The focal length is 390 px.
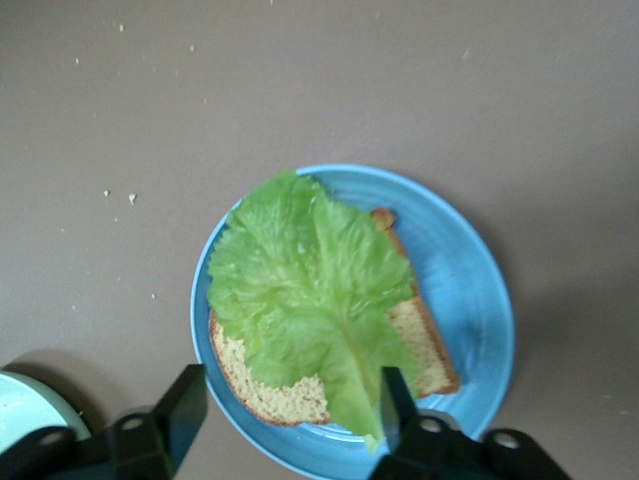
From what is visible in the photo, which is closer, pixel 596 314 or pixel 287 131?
pixel 596 314

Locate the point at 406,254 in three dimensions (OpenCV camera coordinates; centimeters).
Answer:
(4.9, 0.7, 22.5)

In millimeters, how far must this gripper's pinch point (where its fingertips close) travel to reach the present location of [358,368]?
62

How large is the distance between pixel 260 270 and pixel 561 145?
181 millimetres

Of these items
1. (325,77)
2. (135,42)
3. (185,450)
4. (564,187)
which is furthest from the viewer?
(135,42)

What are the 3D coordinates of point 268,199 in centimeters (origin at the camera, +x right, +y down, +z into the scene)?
(-3.1, -2.4, 22.0)

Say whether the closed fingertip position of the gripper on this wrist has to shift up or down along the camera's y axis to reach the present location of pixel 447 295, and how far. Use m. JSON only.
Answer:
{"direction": "up", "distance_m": 0.028}

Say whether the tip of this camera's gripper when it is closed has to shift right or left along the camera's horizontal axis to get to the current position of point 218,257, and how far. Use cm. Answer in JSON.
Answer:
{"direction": "left", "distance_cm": 5.4}

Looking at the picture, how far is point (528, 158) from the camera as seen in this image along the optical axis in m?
0.213

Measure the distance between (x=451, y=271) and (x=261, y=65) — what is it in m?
0.179

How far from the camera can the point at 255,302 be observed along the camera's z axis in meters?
0.231

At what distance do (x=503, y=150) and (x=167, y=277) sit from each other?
24.6 cm

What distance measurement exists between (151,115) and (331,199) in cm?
15.8

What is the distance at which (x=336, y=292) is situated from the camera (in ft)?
0.704

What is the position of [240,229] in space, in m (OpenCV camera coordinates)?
(-0.048, -0.007, 0.225)

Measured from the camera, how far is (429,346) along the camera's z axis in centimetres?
22.0

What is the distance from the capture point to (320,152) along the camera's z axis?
0.248 metres

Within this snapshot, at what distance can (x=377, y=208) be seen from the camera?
0.732ft

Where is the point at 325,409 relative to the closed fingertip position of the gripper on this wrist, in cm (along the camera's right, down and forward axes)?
(1.3, 4.2, 7.1)

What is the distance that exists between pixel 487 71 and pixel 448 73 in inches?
0.82

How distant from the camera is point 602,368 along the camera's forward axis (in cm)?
21.3

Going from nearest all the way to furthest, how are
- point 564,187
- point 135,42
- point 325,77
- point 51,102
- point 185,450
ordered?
point 185,450 < point 564,187 < point 325,77 < point 135,42 < point 51,102

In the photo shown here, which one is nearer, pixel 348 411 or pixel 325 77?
pixel 348 411

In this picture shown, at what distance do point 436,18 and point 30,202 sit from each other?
0.347 m

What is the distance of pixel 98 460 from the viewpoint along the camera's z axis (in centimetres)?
10.3

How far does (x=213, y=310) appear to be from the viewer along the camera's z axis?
0.820 feet

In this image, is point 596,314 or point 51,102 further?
point 51,102
